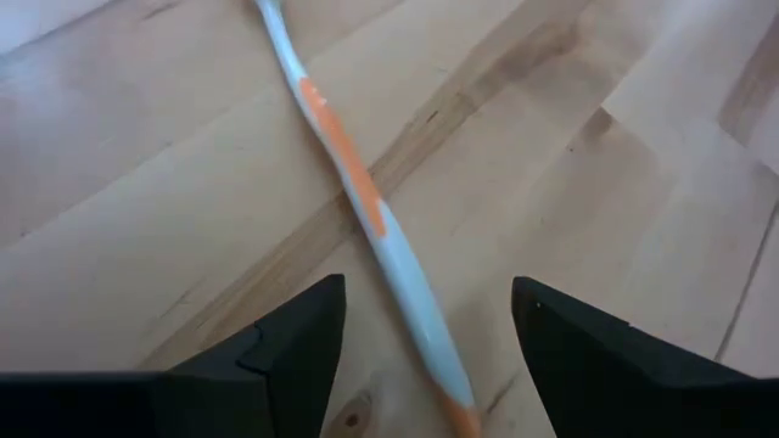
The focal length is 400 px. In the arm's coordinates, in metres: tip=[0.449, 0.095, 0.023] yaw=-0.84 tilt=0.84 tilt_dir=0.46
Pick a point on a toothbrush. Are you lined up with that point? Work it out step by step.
Toothbrush: pixel (402, 268)
Spot straight below the gripper: (425, 294)
Gap right in the picture ~ -0.007 m
Gap up in the picture ~ 0.007 m
Picture right, in the arm's axes = (cos(yaw), sin(yaw)) = (cos(-0.84), sin(-0.84)) = (0.667, -0.745)
Picture up, in the arm's axes = (-sin(yaw), cos(yaw)) = (0.745, 0.667)
Move = gap right * picture right + gap up * picture up = -0.007 * (0.667, -0.745) + 0.007 * (0.745, 0.667) = (0.001, 0.010) m
Target = tip + move = (0.449, 0.095) + (0.001, 0.010) = (0.450, 0.105) m
Distance to move = sqrt(0.001**2 + 0.010**2) = 0.010 m
Lined up (within 0.02 m)? 0.010 < 0.02, so yes
